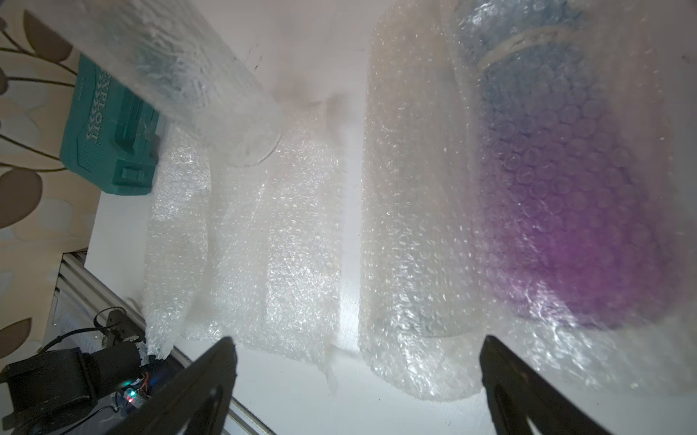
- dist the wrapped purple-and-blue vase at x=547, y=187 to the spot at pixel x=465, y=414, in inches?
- 8.6 in.
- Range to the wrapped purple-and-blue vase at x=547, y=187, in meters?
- 0.148 m.
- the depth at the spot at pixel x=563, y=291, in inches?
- 5.5 in.
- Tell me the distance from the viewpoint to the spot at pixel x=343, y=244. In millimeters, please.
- 286 mm.
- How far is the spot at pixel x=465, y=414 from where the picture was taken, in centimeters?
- 23.8 cm.
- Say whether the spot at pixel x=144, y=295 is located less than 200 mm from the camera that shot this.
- No.
